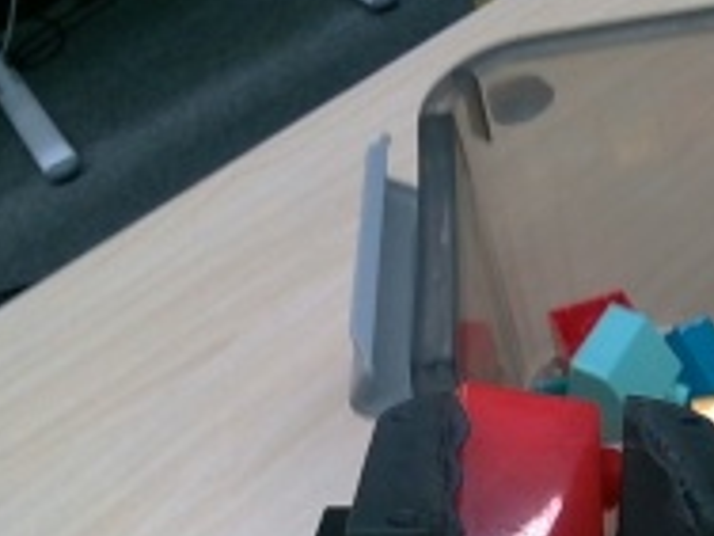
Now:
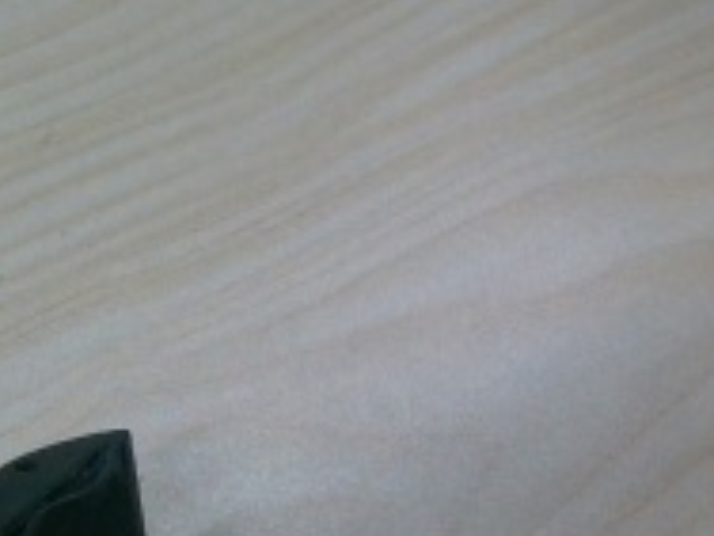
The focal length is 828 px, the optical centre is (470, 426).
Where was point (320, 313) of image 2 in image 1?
out of view
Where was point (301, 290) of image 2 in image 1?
out of view
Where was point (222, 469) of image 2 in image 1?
out of view
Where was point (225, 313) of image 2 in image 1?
out of view
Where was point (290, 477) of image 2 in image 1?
out of view
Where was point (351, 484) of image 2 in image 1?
out of view
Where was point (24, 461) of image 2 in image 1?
on the gripper
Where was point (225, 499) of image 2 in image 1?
out of view
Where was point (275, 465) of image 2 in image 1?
out of view
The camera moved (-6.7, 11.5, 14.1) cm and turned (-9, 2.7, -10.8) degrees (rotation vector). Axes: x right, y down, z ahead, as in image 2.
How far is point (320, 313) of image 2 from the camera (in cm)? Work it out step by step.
Match in image 1: out of view, so can't triangulate
Depth ≈ 11.5 cm
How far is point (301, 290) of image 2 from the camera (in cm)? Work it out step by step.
Match in image 1: out of view, so can't triangulate
Depth ≈ 11.6 cm
